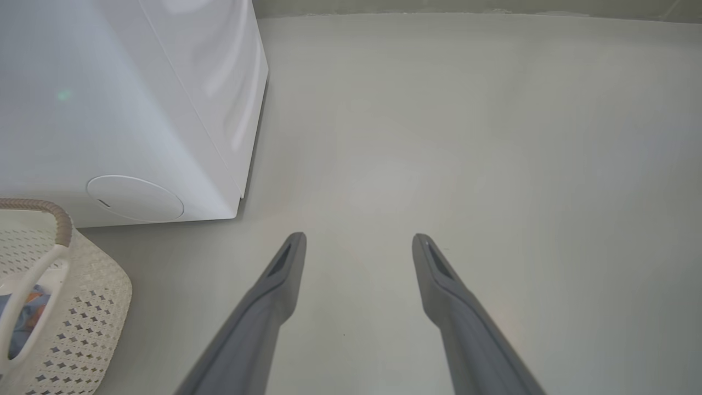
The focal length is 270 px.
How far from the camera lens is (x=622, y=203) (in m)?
0.397

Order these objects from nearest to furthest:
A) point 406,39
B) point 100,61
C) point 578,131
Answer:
point 100,61, point 578,131, point 406,39

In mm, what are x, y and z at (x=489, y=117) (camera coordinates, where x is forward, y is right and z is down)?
(508, 266, -153)

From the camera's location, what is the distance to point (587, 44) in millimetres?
655

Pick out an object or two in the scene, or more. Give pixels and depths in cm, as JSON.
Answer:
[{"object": "washing machine", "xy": [109, 83], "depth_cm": 20.2}]

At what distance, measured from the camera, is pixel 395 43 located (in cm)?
66.4

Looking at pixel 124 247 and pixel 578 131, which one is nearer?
pixel 124 247

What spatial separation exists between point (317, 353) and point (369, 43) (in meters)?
0.675

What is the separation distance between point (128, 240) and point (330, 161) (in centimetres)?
31.9

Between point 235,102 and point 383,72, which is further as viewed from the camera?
point 383,72

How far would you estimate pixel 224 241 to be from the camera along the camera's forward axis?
38.1 cm

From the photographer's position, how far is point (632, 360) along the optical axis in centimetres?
28.2

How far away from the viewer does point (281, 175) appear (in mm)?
444

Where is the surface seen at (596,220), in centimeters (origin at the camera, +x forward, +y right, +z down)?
(38.3, 36.1, 3.2)

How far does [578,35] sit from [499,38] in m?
0.224

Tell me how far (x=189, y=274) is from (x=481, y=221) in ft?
1.325

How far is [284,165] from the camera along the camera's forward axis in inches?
17.89

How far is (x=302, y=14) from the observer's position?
76.1 cm
